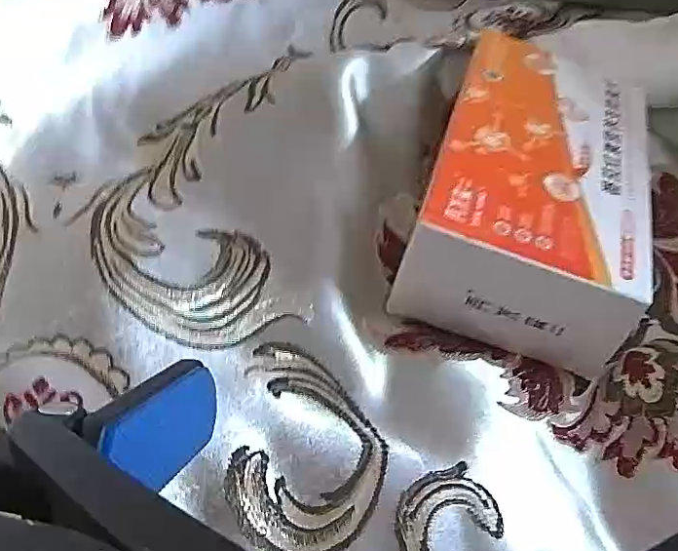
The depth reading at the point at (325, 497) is one hundred ninety millimetres.
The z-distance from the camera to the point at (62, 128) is two hundred seventy-five millimetres.
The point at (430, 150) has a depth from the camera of two hundred seventy-three millimetres.
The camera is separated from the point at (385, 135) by two hundred sixty-nine millimetres.
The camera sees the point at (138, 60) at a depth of three hundred millimetres.
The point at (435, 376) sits two hundred twenty-four millimetres from the camera.
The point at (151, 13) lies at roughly three hundred two millimetres from the camera.
